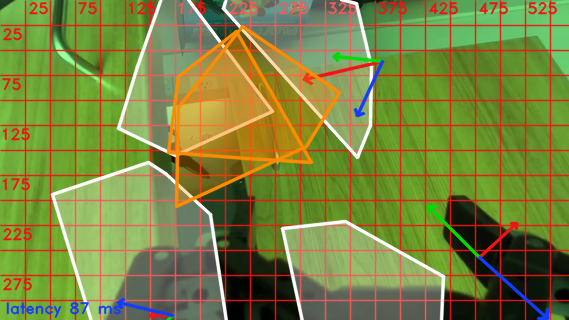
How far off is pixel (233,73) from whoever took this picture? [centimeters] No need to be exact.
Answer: 89
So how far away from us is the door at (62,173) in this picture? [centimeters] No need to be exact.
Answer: 20
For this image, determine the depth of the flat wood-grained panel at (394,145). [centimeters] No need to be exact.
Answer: 42
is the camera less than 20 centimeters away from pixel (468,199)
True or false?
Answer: true
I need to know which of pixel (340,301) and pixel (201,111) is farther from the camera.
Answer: pixel (201,111)
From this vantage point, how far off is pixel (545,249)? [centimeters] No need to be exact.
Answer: 11
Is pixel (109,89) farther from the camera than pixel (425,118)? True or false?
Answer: false
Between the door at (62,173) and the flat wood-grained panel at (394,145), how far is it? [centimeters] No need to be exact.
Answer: 34
